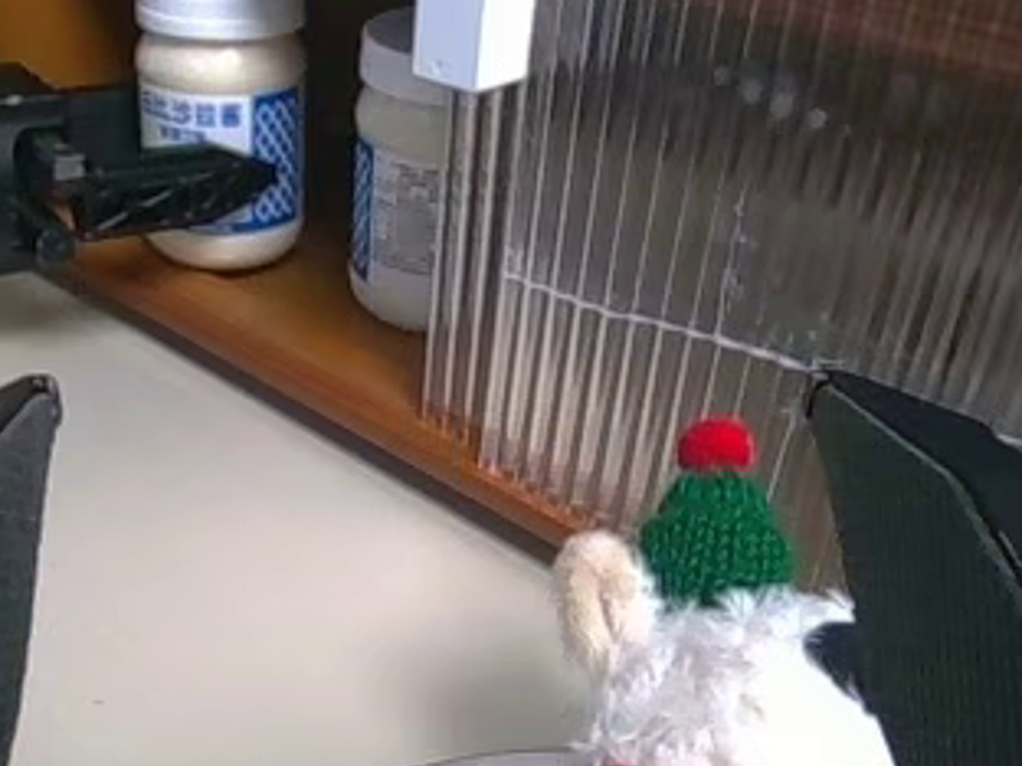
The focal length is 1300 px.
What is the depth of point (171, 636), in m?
0.307
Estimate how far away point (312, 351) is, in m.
0.380
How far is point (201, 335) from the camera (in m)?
0.401
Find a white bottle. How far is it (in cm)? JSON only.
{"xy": [221, 50], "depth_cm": 38.7}
